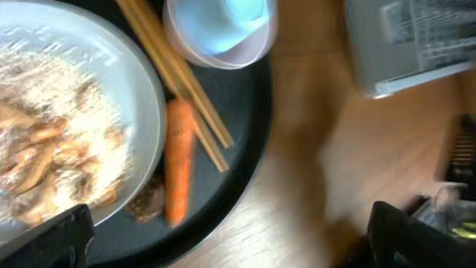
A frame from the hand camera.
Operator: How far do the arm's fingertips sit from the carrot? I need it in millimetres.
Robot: ~188 millimetres.
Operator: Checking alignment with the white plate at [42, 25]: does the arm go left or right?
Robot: Left.
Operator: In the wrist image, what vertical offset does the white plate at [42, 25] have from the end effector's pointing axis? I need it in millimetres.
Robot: 38 millimetres up.
